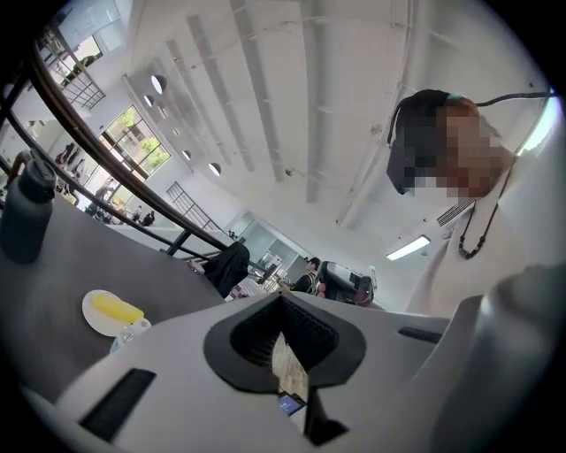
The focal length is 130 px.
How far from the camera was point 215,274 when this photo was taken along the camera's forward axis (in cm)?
82.5

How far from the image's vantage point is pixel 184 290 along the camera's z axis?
17.93 inches

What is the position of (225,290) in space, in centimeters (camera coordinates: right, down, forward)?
(-39.1, 44.4, 84.5)

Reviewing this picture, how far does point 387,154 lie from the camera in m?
1.29

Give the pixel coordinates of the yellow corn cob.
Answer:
[116,307]

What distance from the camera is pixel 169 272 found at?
46.8 cm

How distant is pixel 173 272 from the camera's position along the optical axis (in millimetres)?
493

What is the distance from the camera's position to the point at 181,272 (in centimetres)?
54.3

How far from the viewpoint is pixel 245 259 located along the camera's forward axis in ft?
3.45

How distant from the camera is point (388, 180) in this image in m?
1.64
